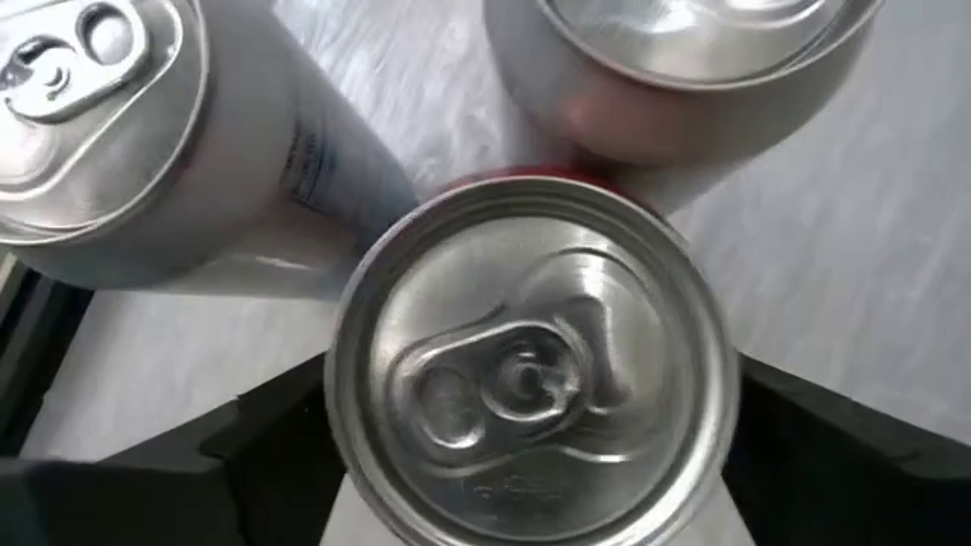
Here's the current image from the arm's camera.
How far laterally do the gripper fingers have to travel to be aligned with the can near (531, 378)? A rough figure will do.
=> left: 4 millimetres
